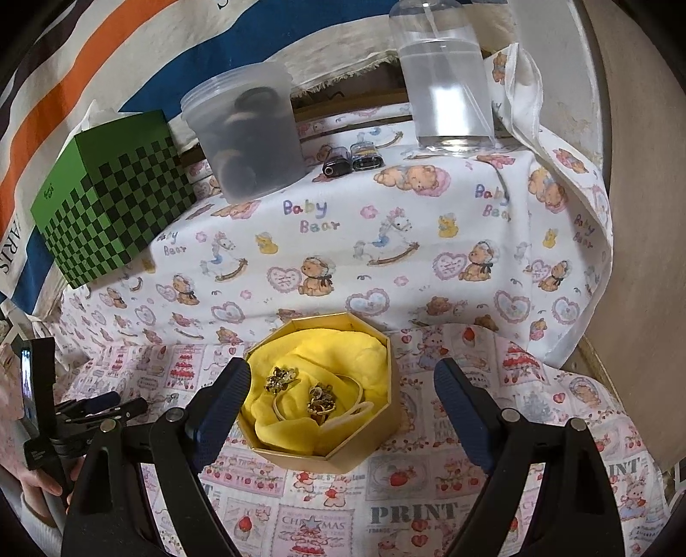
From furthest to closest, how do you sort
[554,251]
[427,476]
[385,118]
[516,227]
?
[385,118] → [554,251] → [516,227] → [427,476]

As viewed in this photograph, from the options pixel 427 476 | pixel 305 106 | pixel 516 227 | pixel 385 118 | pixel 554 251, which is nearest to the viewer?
pixel 427 476

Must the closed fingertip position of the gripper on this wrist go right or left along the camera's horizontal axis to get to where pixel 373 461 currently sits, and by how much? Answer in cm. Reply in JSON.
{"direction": "right", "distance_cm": 1.9}

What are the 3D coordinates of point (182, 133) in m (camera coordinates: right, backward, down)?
(-0.184, -0.221, -0.178)

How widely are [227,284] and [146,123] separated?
208 mm

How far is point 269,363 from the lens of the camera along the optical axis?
208 mm

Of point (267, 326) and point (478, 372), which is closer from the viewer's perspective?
point (478, 372)

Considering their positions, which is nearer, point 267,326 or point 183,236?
point 183,236

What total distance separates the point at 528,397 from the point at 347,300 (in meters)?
0.18

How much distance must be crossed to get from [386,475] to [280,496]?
0.08 metres

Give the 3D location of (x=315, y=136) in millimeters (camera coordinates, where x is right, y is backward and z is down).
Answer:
(-29, -243, -160)

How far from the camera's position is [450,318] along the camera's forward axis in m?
0.23

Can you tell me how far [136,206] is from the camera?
18.3cm

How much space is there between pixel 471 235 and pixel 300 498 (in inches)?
8.85

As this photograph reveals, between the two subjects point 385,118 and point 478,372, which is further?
point 385,118

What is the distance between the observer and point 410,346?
0.22 m

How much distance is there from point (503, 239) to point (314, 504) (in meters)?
0.23

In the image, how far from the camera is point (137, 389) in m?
0.24

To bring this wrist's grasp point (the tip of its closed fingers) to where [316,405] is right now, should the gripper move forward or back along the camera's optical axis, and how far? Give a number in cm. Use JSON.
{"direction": "forward", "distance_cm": 4.9}

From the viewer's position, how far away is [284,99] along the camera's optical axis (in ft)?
0.54

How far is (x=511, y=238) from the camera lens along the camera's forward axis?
0.16 meters

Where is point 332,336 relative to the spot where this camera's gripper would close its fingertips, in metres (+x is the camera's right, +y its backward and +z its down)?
(-0.009, -0.085, 0.003)

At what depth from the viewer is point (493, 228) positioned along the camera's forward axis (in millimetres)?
171

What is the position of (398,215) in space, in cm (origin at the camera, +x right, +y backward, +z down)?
(3.8, -17.1, -5.0)

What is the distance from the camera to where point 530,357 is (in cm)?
18.0

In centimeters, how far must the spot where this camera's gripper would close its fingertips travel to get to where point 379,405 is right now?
5.1

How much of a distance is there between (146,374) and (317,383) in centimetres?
24.5
